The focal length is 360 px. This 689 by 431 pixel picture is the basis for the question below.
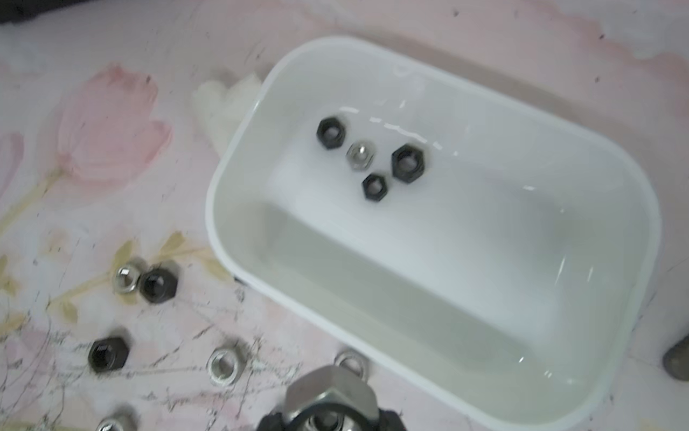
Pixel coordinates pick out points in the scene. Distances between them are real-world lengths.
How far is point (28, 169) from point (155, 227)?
14.2 centimetres

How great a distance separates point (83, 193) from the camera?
308mm

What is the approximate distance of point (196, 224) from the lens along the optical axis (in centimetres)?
29.3

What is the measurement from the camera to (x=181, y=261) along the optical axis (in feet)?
0.94

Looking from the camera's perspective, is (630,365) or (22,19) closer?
(630,365)

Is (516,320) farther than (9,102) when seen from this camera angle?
No

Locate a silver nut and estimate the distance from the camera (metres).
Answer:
[330, 391], 0.090 metres

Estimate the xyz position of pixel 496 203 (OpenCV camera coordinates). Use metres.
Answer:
(0.112, -0.007, 0.277)

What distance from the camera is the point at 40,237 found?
11.86 inches

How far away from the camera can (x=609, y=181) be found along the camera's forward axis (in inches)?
10.16

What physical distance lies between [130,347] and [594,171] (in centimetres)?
36.5

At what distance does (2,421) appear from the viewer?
26.6 cm

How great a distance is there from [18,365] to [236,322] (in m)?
0.19

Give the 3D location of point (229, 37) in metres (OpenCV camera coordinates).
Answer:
(-0.107, -0.152, 0.334)

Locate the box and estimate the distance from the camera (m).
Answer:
(429, 257), 0.272 m

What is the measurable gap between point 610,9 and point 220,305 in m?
0.39

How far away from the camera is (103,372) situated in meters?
0.26

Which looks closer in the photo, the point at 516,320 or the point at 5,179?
the point at 516,320

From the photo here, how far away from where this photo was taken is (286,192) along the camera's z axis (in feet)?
0.96
